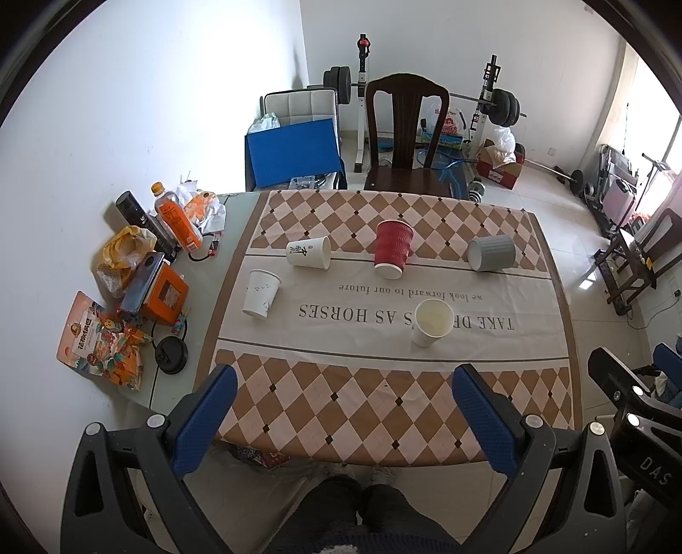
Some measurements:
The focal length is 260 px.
Of the pair the orange box at (163, 294) and the blue board at (292, 156), the one farther out is the blue board.
Between the orange bottle at (173, 217) and the dark wooden chair at (405, 136), the one that comes first in depth is the orange bottle.
The camera sees the black lid at (171, 355) at a depth of 19.0 in.
In camera coordinates, the checked tablecloth at (341, 408) has a depth of 17.6 in.
Measured in 3D, the distance from the white printed cup at (309, 252) to the dark wooden chair at (405, 136) is 39.9 in.
From the camera's viewpoint, the closer of the cream cup at (432, 322) and point (258, 215) is the cream cup at (432, 322).
Looking through the camera, the red ribbed cup at (393, 249) is about 21.3 in away.
The distance from the orange box at (163, 294) to the black lid at (171, 355) is 5.5 in.
